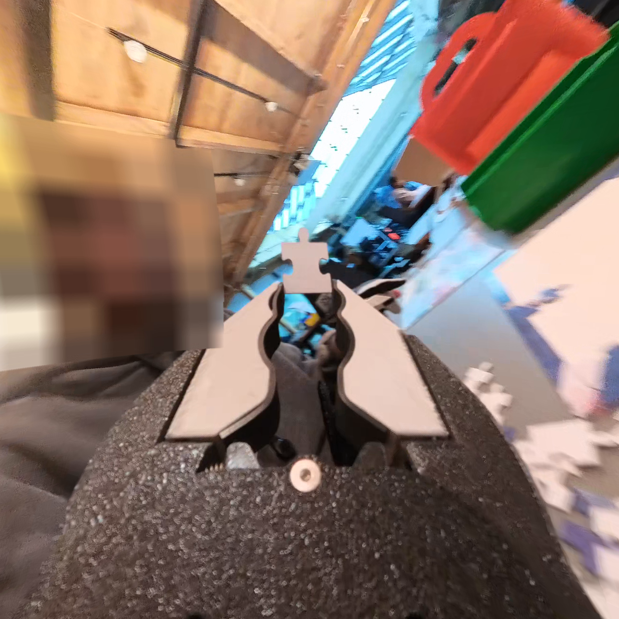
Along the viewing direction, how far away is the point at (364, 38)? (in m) 4.098 m
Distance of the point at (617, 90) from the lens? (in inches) 12.1 in
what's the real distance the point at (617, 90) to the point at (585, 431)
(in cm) 41.7 cm
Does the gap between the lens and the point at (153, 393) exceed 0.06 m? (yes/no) Yes
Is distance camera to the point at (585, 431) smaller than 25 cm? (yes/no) Yes
